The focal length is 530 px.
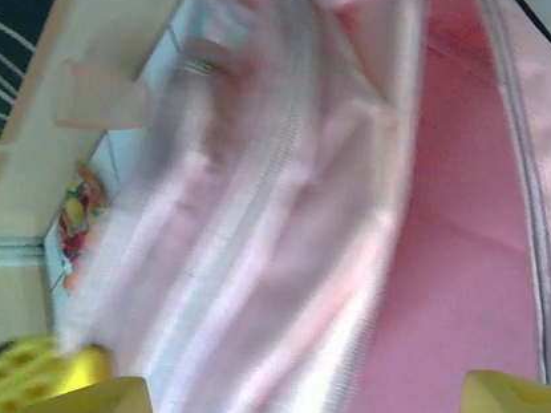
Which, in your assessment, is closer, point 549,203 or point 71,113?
point 549,203

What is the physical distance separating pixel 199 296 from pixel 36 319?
0.858 metres

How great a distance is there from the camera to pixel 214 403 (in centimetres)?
18.9

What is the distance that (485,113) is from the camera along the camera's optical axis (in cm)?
29.3

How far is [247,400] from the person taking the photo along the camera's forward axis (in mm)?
182

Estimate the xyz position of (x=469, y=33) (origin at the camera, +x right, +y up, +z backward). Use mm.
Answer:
(110, 98, -293)

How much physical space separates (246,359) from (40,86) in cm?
62.3

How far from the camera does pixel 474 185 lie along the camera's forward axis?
0.293 meters

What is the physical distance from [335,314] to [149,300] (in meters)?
0.078

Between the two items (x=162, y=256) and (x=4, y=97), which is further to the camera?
(x=4, y=97)

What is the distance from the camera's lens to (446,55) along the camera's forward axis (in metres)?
0.304

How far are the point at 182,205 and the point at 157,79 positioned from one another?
18.68 inches

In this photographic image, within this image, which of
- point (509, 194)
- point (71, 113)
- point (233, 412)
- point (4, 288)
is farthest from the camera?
point (4, 288)

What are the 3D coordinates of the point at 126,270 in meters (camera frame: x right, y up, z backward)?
(-0.061, -0.026, -0.216)

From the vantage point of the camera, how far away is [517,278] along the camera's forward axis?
27.5 cm

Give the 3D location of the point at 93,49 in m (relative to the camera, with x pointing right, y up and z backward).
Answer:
(-0.228, 0.197, -0.663)

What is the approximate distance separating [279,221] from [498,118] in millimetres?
166

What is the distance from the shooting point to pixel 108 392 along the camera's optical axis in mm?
84

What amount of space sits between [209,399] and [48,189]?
30.43 inches

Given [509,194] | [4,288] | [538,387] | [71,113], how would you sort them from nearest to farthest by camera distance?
1. [538,387]
2. [509,194]
3. [71,113]
4. [4,288]

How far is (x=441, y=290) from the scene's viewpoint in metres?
0.299

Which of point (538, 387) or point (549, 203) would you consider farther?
point (549, 203)

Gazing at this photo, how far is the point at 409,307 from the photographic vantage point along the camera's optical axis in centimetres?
30.9
